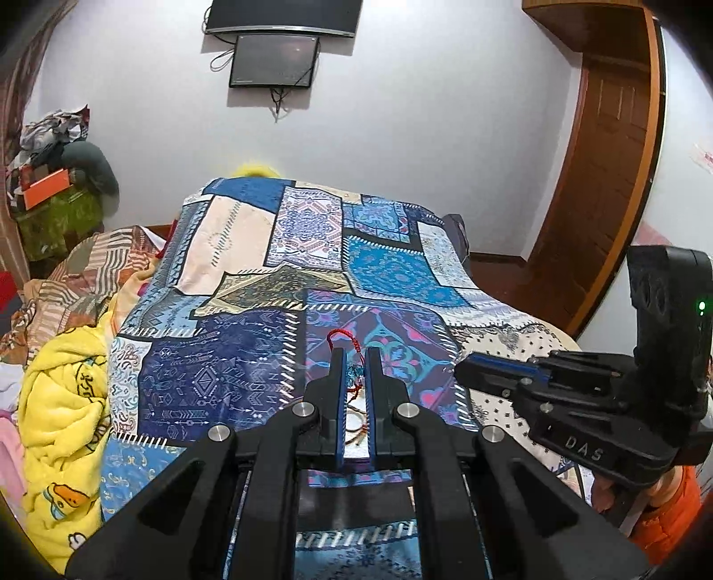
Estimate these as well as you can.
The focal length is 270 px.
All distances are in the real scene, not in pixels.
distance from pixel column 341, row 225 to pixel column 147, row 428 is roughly 60.9 cm
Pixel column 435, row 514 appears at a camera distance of 4.2 cm.
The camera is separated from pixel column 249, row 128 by 112.2 cm.
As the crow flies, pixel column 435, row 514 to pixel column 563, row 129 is 246.7 cm.
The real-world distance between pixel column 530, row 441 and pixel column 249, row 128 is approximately 151.0 cm.
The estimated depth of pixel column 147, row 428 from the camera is 20.7 cm.
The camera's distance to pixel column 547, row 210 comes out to 173.7 cm.
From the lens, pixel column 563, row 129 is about 141.5 cm away.
